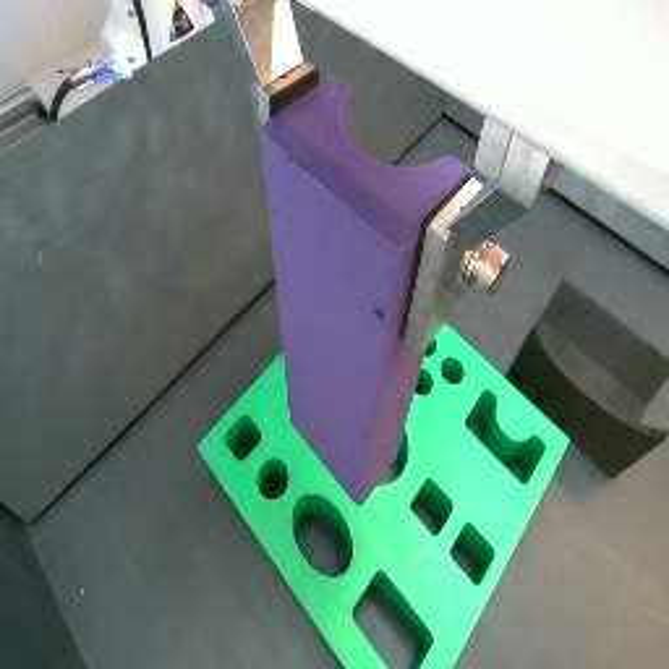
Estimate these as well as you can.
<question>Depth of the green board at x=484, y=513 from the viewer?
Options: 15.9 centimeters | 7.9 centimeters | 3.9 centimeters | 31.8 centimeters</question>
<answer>31.8 centimeters</answer>
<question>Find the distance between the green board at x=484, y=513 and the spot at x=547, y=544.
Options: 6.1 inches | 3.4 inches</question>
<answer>3.4 inches</answer>
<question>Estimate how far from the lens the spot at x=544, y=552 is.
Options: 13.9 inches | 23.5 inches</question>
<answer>13.9 inches</answer>
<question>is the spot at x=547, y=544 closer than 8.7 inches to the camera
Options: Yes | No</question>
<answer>No</answer>
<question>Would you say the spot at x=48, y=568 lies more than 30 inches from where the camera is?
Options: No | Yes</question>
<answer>No</answer>
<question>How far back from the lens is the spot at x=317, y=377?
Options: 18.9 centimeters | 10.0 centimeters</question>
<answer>18.9 centimeters</answer>
